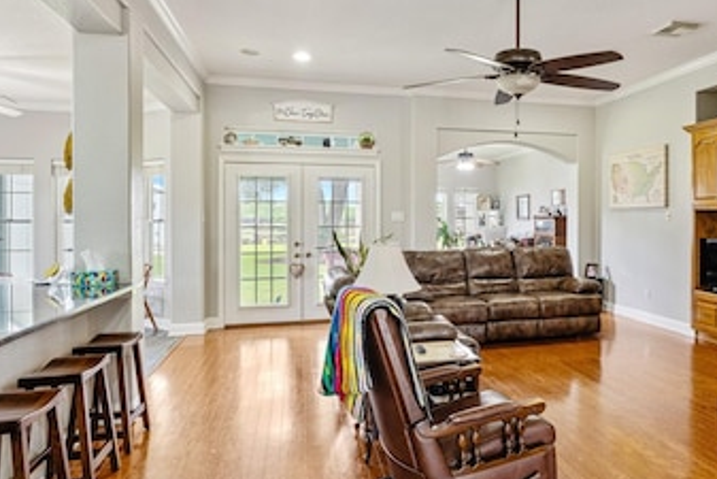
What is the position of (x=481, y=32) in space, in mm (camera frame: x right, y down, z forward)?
(1153, -1901, 5301)

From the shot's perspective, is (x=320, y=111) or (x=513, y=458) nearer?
(x=513, y=458)

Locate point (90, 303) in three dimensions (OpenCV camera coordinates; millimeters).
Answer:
(-1313, 322, 3352)

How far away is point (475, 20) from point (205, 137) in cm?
385

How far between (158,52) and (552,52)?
3549mm

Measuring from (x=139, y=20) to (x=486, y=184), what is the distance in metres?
10.6

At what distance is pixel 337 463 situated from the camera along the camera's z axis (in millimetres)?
3350

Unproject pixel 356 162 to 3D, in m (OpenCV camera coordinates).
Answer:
(0.03, -0.99, 7.77)

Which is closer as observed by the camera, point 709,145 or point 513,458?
point 513,458

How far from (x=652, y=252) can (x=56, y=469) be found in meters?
6.34

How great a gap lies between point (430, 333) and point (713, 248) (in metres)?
3.89

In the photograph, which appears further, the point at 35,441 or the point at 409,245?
the point at 409,245

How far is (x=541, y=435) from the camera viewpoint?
2.58m

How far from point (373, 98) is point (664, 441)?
5687 millimetres

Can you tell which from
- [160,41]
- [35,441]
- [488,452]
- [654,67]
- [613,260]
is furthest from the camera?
[613,260]

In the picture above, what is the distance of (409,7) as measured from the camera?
15.6 feet

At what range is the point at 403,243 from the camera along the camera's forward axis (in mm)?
7844

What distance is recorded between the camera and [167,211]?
7.51 metres

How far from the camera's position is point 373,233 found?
25.8 feet

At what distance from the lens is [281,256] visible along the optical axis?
779 centimetres

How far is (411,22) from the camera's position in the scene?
16.8 ft

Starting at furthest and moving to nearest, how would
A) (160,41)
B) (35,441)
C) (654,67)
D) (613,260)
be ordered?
(613,260)
(654,67)
(160,41)
(35,441)

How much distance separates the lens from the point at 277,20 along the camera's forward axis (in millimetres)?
5278
